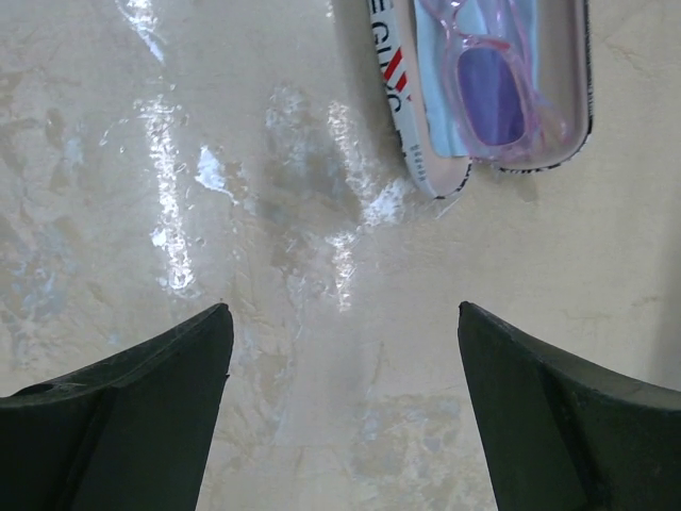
What side-to-side motion aligns the claw with the light blue cloth seen at x=448, y=144? (Unit: centimeters) Roughly is fine. Answer in JSON. Use signs: + is right. -> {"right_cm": 5}
